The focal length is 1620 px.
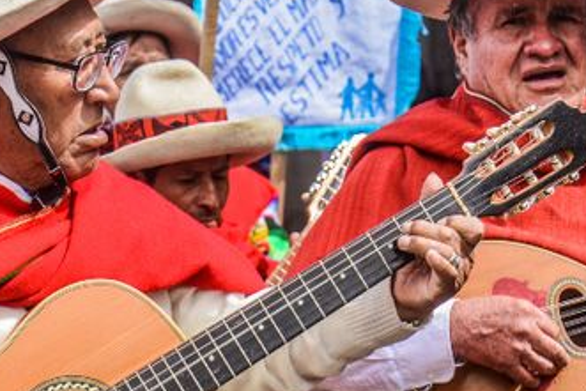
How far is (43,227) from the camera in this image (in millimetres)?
2906

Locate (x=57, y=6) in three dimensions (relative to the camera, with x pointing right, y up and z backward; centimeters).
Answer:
(-42, 34, -288)

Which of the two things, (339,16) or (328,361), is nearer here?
(328,361)

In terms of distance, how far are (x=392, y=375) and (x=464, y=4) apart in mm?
982

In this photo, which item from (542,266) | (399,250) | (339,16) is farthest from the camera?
(339,16)

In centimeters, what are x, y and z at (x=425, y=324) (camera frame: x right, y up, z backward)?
(25, -24, -300)

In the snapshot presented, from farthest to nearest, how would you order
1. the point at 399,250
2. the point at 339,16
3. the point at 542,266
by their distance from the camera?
the point at 339,16 > the point at 542,266 > the point at 399,250

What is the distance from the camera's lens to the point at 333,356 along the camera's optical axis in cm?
293

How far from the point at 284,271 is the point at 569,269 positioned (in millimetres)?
620

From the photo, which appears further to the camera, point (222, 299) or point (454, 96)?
point (454, 96)

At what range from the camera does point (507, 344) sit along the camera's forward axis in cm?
325

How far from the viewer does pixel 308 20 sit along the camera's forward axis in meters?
6.03

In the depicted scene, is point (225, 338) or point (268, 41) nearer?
point (225, 338)

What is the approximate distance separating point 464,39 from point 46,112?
123cm

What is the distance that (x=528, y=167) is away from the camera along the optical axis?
293 cm

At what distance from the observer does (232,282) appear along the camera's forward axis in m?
3.07

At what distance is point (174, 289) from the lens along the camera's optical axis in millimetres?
3069

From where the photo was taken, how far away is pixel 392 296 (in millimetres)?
2880

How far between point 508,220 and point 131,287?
0.94 m

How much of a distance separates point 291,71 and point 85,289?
332 centimetres

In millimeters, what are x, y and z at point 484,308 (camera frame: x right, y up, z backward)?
(384, -228, -3277)

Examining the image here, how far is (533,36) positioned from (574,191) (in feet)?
1.19

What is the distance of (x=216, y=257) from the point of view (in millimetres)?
3067
